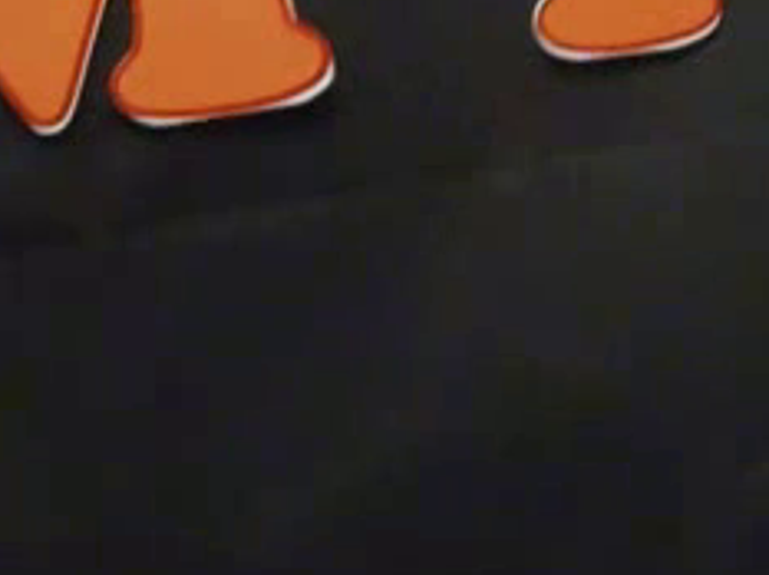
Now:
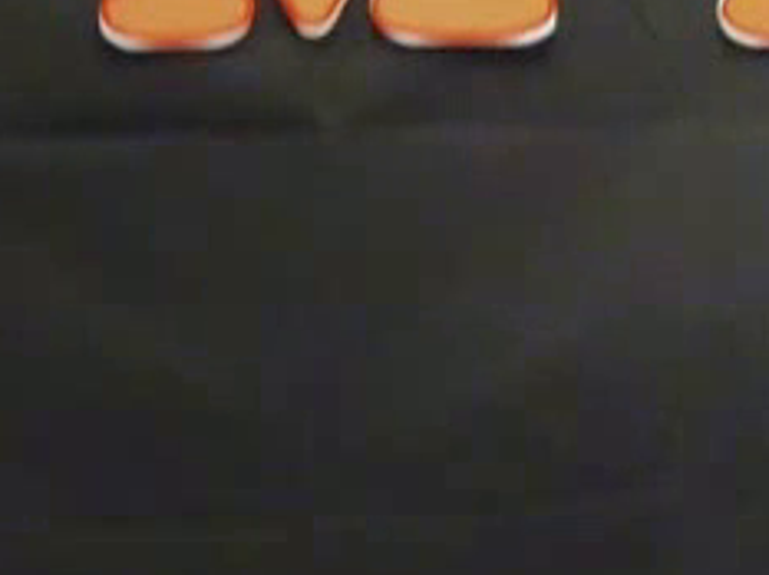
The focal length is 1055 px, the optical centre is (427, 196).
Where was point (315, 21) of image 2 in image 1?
[50, 117]
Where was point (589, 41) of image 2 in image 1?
[380, 87]
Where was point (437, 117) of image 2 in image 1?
[217, 202]
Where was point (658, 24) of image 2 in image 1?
[463, 55]
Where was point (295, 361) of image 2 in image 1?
[114, 493]
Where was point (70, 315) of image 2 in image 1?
out of view
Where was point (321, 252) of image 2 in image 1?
[113, 371]
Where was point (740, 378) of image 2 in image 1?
[638, 444]
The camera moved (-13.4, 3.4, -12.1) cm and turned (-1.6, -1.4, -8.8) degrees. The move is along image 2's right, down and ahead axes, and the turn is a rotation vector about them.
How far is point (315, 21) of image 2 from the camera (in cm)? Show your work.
In image 1: (50, 117)
Lens distortion: too large to triangulate
Estimated depth ≈ 79.6 cm
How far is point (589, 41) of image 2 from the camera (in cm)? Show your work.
In image 1: (380, 87)
Lens distortion: too large to triangulate
Estimated depth ≈ 84.2 cm
